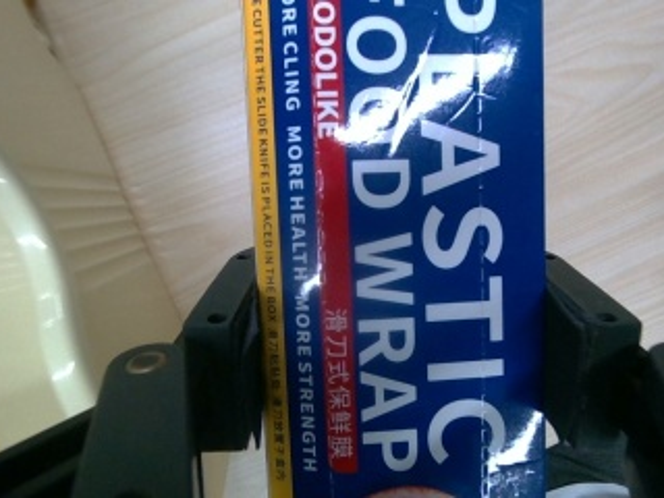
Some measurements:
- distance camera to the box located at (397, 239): 0.081 meters
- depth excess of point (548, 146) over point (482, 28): 0.228 meters
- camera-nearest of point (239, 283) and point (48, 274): point (239, 283)
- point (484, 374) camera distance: 0.082 meters
